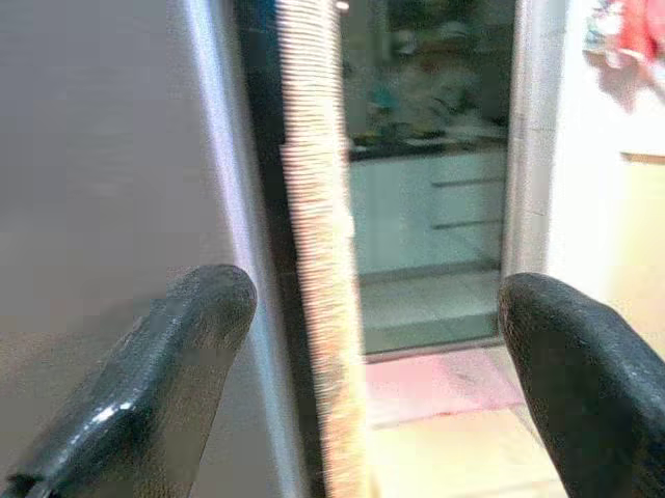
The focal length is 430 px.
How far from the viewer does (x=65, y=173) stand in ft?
0.427

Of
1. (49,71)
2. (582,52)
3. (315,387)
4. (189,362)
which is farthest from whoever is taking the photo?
(582,52)

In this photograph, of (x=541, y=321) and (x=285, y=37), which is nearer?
(x=541, y=321)

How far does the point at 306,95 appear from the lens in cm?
14.2

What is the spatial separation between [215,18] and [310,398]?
144mm

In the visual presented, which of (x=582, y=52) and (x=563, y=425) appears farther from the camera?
(x=582, y=52)

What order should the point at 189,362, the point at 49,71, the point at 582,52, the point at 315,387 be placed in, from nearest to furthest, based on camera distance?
1. the point at 189,362
2. the point at 49,71
3. the point at 315,387
4. the point at 582,52

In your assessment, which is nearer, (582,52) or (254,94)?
(254,94)

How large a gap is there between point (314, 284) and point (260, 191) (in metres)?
0.042

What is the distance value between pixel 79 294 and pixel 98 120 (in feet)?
0.196

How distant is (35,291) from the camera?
142 mm

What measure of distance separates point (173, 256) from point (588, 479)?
129 millimetres

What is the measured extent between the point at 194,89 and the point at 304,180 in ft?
0.149

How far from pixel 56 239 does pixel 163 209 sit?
3.6 centimetres

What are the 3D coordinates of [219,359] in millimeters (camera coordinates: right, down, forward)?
(-22, 22, 83)

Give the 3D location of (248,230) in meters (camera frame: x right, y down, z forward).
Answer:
(-0.029, -0.006, 0.147)

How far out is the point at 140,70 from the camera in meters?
0.124

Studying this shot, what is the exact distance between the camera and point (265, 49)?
0.131 metres

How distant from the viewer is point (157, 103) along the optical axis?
0.418 feet

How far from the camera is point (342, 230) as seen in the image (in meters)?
0.168

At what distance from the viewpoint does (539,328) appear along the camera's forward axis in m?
0.080

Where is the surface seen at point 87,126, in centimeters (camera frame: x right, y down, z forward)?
(-7.4, -3.7, 12.6)

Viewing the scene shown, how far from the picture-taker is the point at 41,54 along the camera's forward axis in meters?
0.118
